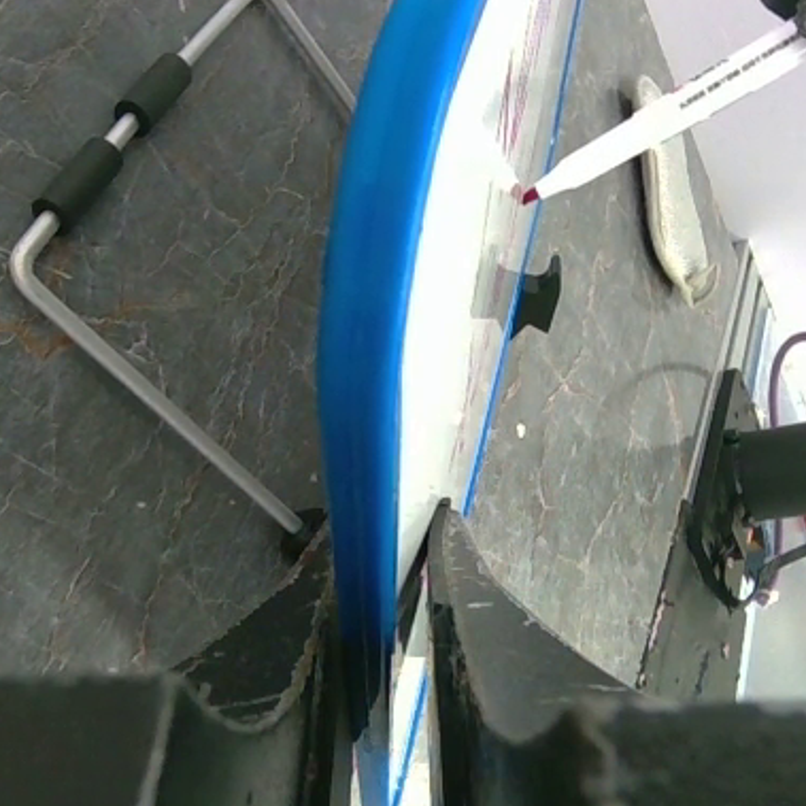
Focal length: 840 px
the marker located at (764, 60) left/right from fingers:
right 9 centimetres
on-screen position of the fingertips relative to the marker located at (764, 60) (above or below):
below
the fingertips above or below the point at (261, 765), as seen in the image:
above
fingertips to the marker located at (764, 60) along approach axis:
11 centimetres
